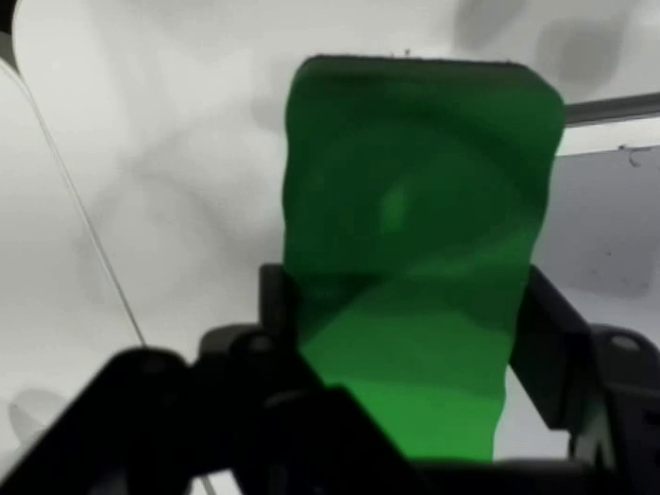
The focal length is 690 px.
In terms of depth, which comes first from the camera: the point at x=145, y=122 or the point at x=354, y=97? Tell me briefly.

the point at x=354, y=97

Distance of the point at x=638, y=366 from the lens? Tell me briefly.

The depth is 12.3 cm.

I need to know if the point at x=650, y=250 is closer than 20 cm to the camera. (yes/no)

no

